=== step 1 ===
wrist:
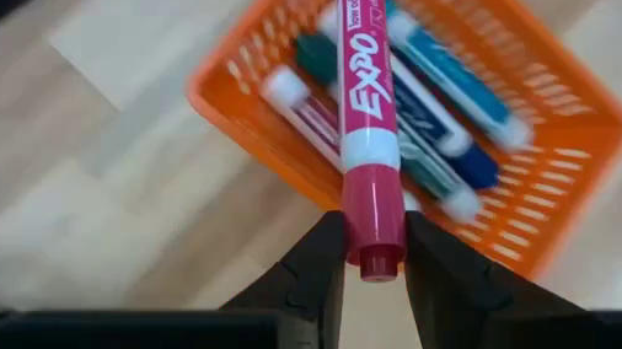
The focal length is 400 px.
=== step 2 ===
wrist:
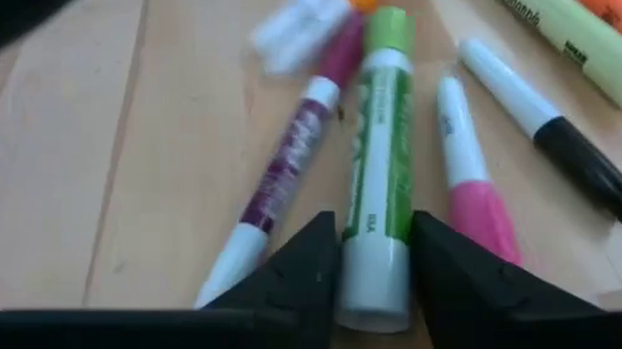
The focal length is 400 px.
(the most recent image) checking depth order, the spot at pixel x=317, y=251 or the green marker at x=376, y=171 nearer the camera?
the spot at pixel x=317, y=251
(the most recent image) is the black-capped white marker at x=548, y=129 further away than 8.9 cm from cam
yes
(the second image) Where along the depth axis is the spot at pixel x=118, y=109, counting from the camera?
15 cm
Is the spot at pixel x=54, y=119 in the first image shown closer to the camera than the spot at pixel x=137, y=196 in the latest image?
no
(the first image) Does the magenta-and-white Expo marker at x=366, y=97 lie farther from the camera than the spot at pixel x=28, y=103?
no
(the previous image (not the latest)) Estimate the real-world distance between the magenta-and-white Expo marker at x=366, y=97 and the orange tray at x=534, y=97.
11 cm
